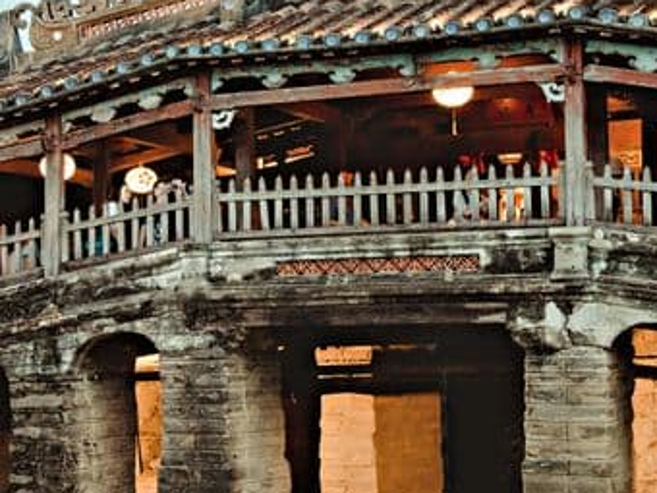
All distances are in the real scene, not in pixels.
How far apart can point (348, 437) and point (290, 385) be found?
1.74 meters

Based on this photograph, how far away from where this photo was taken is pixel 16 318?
17148 mm

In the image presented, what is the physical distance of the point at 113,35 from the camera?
20774 millimetres

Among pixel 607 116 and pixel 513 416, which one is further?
pixel 513 416

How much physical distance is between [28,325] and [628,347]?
6481mm

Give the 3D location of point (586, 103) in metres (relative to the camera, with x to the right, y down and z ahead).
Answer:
(2.55, -1.41, 15.47)

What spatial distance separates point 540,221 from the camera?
14.9 meters

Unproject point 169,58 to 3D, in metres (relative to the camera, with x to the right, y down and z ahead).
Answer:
(-1.61, -1.89, 15.57)

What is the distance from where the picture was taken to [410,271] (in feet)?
50.0

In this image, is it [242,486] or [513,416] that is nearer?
[242,486]

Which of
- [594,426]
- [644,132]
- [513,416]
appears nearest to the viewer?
[594,426]

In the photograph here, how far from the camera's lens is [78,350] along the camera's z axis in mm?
16674

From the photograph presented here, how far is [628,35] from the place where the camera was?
14532mm

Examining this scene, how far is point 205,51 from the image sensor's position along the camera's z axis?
15.5 meters

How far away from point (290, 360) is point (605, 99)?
6391 millimetres

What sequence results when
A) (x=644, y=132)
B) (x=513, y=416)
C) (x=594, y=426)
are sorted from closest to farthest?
(x=594, y=426)
(x=644, y=132)
(x=513, y=416)

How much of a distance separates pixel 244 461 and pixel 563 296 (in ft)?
12.2

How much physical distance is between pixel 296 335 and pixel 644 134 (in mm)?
4492

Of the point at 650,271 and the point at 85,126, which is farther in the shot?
the point at 85,126

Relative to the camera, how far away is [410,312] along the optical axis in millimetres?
15342

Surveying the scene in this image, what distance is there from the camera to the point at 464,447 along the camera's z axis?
2122 centimetres

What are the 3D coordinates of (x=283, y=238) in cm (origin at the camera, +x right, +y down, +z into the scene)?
(-46, -8, 1571)

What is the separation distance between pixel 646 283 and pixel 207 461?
15.5 ft
